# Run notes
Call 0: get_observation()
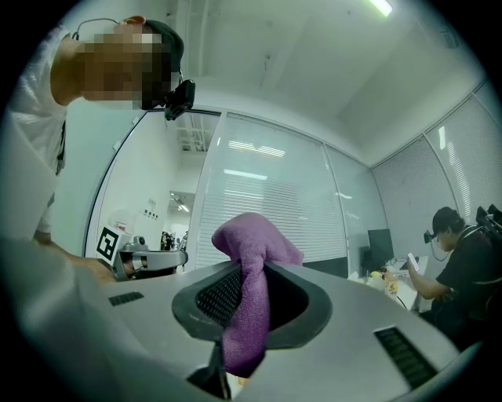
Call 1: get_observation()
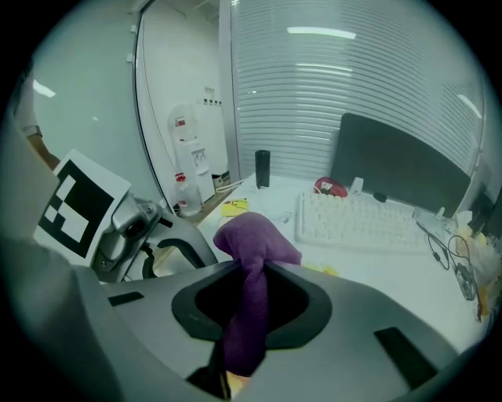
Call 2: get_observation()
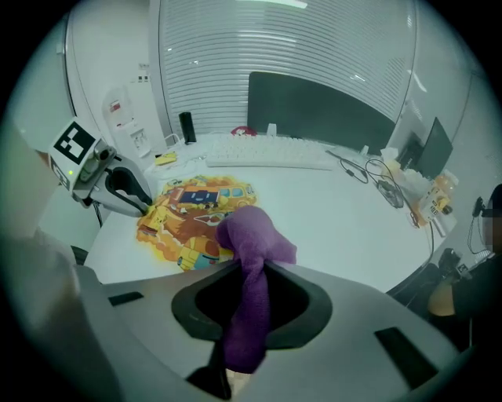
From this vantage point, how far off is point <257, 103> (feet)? 1.3 feet
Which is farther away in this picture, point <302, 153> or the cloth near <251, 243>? point <302, 153>
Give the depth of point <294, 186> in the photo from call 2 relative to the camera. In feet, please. 0.8 feet
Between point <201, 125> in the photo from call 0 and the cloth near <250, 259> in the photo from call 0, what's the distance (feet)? 9.6 feet
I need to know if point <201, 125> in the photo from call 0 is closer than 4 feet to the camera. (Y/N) N
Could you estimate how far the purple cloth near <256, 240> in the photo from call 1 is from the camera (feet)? 0.4 feet
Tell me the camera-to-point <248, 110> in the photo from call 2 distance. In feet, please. 1.4 feet
